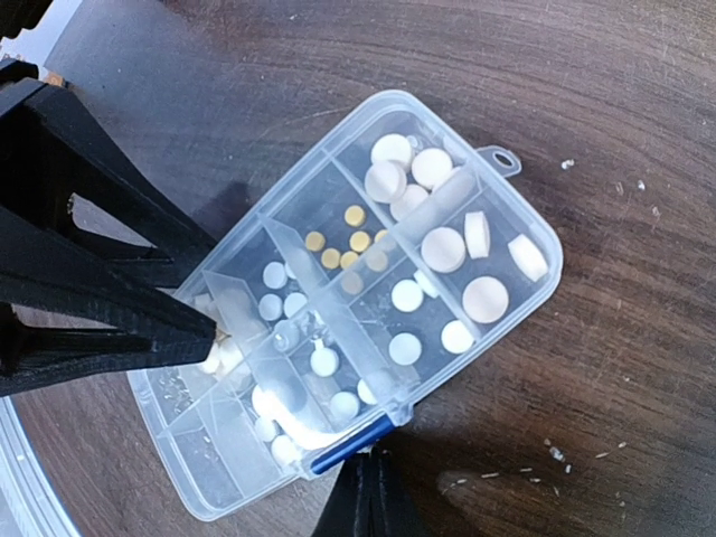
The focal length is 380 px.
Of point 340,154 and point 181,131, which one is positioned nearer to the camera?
point 340,154

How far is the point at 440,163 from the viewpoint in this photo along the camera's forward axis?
3.71 inches

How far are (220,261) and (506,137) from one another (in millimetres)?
90

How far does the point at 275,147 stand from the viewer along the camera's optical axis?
129 millimetres

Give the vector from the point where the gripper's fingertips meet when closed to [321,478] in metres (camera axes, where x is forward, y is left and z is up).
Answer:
(0.007, 0.014, -0.008)

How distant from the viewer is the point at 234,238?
0.105 metres

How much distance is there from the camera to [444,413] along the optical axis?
9.1 centimetres

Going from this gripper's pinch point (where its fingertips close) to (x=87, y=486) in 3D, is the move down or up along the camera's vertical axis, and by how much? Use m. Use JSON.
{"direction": "down", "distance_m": 0.070}

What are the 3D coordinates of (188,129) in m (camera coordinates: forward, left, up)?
(0.154, 0.080, 0.063)

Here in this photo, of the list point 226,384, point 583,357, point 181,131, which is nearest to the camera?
point 583,357

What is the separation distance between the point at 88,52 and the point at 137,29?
0.359 feet

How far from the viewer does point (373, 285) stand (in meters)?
0.097

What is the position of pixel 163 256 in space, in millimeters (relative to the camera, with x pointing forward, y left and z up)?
(113, 65, 3)

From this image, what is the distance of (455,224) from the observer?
0.089 metres

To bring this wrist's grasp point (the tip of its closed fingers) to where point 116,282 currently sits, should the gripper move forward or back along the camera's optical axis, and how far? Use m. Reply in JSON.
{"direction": "back", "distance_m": 0.020}

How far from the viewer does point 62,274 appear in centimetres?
6.1

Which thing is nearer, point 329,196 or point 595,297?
point 595,297

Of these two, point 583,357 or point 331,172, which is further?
point 331,172

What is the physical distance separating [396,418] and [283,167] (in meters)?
0.090

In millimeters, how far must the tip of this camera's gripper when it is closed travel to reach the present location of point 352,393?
22

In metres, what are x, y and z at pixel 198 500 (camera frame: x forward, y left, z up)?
(0.092, 0.050, -0.071)

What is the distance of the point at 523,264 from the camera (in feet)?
0.277

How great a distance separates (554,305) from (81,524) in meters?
0.275

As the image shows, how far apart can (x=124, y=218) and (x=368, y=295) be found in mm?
74

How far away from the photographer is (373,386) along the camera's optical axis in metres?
0.083

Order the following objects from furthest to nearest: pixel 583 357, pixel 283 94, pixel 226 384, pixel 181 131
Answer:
1. pixel 181 131
2. pixel 283 94
3. pixel 226 384
4. pixel 583 357

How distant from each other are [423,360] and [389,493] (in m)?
0.034
